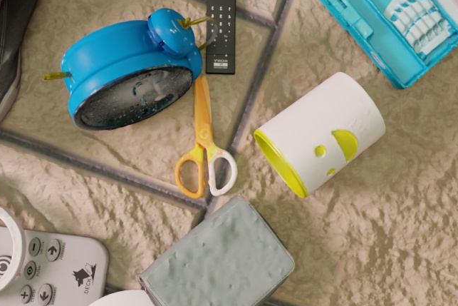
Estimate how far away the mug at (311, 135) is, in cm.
65.0
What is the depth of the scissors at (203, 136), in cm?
66.5
